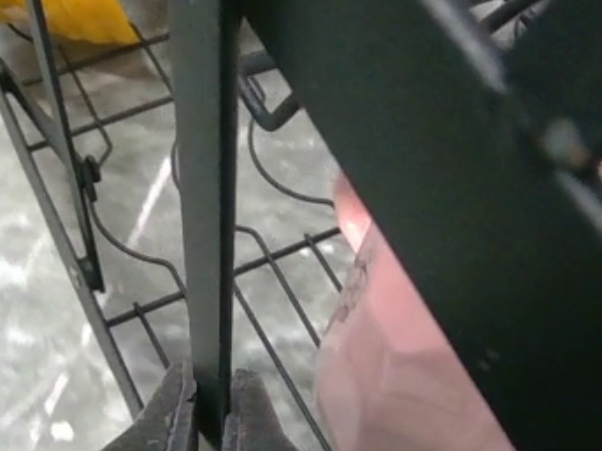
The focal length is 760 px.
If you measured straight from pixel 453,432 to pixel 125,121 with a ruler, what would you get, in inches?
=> 8.6 in
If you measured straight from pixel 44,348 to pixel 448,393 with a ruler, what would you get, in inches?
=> 6.6 in
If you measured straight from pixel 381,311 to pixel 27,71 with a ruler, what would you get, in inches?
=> 9.7 in
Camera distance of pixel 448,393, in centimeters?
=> 18.9 cm
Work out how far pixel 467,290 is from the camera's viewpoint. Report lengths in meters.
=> 0.066 m
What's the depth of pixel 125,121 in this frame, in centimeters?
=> 34.9 cm
